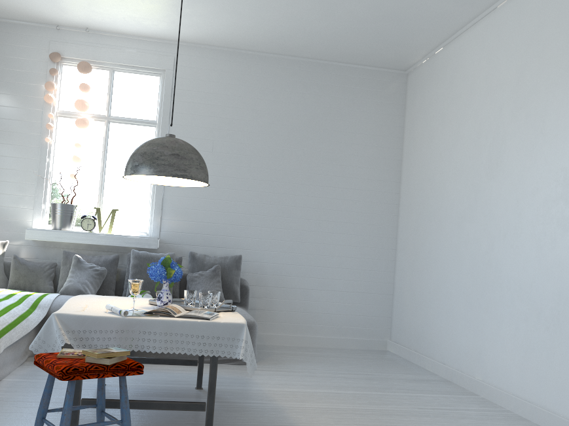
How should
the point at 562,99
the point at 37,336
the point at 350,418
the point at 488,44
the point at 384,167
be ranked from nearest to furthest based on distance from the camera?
the point at 37,336 < the point at 350,418 < the point at 562,99 < the point at 488,44 < the point at 384,167

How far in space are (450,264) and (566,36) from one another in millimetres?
2482

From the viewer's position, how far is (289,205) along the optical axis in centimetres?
741

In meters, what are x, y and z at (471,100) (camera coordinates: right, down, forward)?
(1.90, -1.15, 5.98)

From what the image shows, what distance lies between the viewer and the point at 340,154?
24.8 feet

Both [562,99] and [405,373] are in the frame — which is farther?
[405,373]

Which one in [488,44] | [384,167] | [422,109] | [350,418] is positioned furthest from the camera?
[384,167]

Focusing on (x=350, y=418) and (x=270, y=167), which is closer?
(x=350, y=418)

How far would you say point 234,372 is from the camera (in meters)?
5.44

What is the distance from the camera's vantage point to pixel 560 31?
183 inches

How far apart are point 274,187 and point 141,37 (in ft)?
8.10

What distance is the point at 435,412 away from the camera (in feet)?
14.9

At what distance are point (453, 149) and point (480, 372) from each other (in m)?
2.33

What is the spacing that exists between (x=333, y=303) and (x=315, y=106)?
2.54 meters

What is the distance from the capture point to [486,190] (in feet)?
18.1

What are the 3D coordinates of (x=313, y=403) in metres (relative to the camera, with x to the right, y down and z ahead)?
(0.22, 1.49, 4.51)

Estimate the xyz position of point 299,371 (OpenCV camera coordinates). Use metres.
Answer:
(0.15, 1.57, 5.71)

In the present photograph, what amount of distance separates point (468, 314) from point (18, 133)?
5433 millimetres

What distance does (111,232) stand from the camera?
6.89 meters

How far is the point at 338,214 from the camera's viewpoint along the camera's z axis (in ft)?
24.7

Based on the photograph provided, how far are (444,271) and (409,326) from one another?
3.54ft

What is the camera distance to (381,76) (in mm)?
7730

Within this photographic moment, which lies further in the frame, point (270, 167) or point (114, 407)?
point (270, 167)
